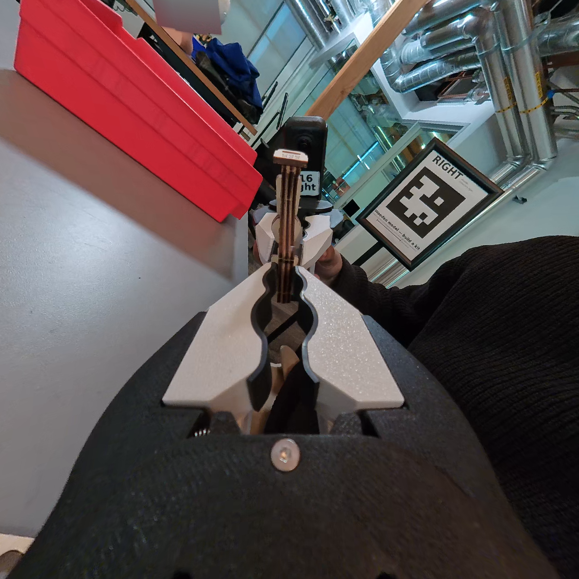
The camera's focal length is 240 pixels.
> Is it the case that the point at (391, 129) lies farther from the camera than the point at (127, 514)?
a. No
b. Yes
b.
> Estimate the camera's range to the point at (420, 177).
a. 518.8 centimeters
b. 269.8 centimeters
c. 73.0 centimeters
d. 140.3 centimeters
c.
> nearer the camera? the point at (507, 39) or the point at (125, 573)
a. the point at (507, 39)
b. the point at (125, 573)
b.
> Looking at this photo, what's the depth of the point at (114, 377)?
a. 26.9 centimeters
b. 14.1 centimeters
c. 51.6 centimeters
b.
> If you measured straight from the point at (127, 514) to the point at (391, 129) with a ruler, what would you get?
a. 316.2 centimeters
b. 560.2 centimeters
b.
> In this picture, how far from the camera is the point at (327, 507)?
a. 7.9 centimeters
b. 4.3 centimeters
b.
